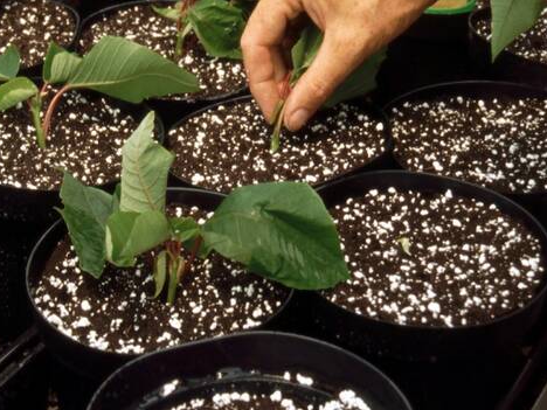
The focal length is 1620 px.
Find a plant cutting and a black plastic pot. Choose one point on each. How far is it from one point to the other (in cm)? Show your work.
Plant cutting: at (70, 75), depth ≈ 118.3 cm
Black plastic pot: at (430, 335), depth ≈ 96.3 cm
Gap across the image ≈ 27.1 cm
Depth gap = 118.3 − 96.3 = 22.0 cm
Distance = √(gap across the image² + depth gap²) = √(27.1² + 22.0²) = 34.9 cm
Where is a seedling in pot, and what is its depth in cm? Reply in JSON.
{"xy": [181, 242], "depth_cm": 101.4}
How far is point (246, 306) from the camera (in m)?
1.015
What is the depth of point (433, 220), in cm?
108.6
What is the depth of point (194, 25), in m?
1.255
